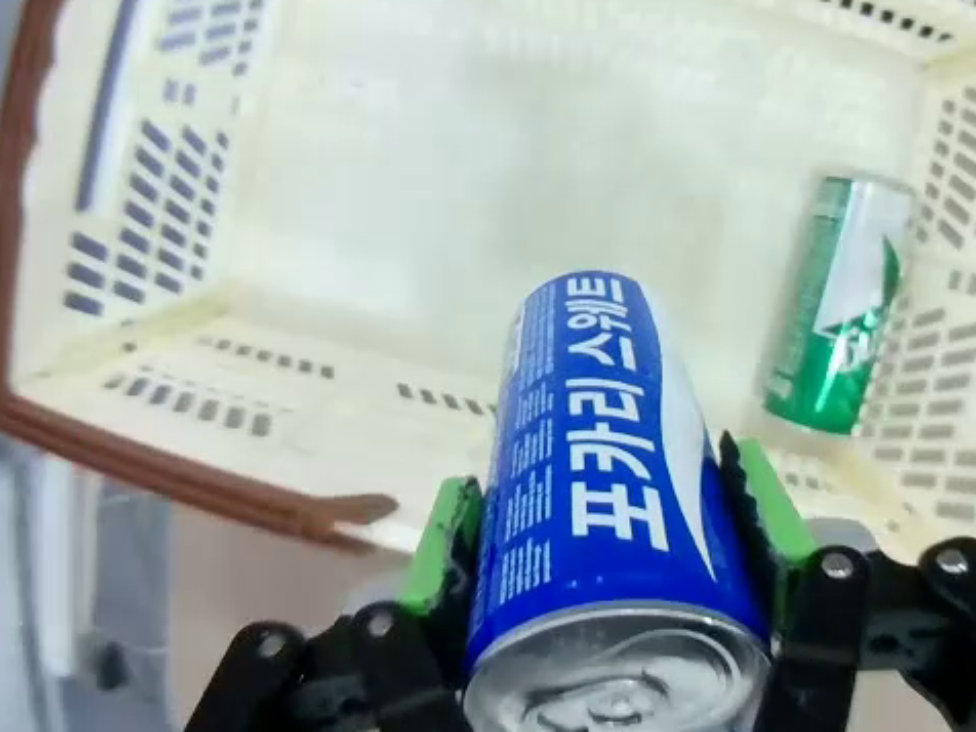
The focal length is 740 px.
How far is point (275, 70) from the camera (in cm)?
37.8
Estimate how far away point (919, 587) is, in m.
0.097
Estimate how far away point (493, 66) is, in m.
0.382
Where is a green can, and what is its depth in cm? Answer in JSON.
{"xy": [843, 306], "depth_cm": 35.2}
